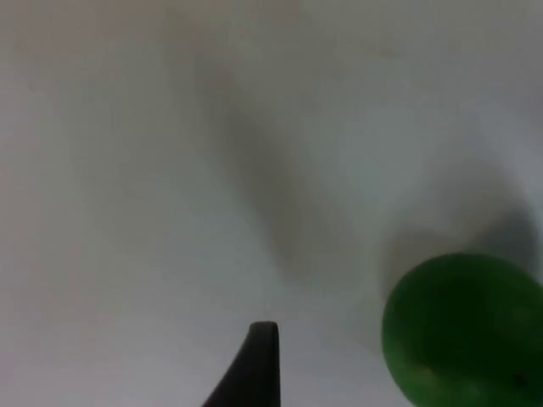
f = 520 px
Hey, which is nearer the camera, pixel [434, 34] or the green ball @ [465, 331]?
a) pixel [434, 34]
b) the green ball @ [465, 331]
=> b
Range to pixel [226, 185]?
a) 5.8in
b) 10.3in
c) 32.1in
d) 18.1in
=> a
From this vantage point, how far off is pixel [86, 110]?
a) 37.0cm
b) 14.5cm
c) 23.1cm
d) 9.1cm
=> b
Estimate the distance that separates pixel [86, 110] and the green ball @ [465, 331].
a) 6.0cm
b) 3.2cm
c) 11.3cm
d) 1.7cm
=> c
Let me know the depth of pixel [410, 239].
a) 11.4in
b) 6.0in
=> b
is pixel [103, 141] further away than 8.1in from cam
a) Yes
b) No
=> b
